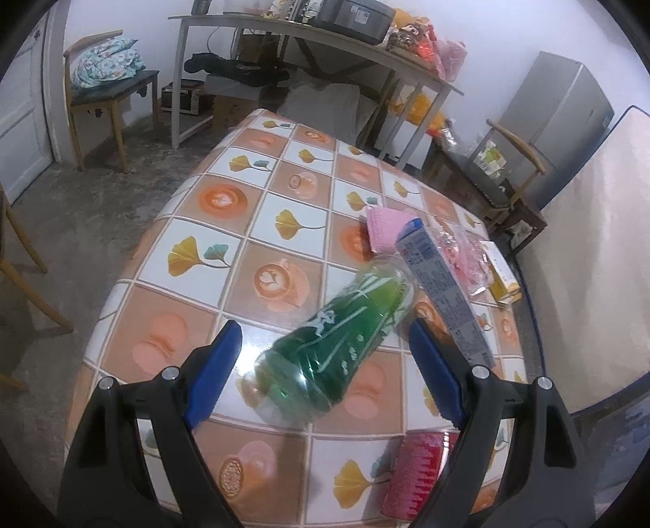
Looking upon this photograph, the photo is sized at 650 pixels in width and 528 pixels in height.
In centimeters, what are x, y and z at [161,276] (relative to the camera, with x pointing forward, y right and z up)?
(20.9, -16.5, -1.8)

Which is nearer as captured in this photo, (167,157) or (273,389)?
(273,389)

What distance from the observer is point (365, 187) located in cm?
44.3

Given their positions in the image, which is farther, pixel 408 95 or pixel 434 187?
pixel 408 95

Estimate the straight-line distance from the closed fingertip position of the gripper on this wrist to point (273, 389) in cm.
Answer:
11.3

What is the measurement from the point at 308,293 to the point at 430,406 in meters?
0.193

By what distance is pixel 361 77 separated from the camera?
1.411 meters

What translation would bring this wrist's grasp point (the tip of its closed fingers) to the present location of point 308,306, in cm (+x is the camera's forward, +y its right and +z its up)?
(12.9, -1.9, -1.5)

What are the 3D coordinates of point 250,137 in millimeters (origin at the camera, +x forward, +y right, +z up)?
(429, -148, 236)

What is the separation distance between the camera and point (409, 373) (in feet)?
0.811

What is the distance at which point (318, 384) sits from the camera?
15.0 cm

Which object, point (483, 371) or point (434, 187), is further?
point (434, 187)

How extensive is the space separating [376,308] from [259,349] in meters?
0.112

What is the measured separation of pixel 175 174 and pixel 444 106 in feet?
6.838

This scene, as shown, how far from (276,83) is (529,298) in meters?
2.050

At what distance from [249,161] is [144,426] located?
0.385 m

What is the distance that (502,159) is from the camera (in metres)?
1.413

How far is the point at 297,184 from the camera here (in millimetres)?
381

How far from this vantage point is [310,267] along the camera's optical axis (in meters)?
0.290

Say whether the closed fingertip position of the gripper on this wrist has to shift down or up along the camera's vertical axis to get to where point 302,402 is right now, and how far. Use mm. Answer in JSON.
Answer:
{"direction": "down", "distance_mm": 73}

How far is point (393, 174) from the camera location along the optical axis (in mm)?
518

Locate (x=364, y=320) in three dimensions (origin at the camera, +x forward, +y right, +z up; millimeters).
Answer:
(196, 30, -50)

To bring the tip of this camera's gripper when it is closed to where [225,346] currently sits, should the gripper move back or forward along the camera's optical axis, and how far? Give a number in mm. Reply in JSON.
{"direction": "back", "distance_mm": 36}

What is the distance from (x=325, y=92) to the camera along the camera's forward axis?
3.751ft

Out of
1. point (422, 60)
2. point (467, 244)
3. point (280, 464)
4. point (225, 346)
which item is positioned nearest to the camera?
point (225, 346)

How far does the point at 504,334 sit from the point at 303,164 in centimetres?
46.7

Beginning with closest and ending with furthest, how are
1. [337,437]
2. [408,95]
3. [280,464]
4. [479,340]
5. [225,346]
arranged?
[225,346], [280,464], [337,437], [479,340], [408,95]
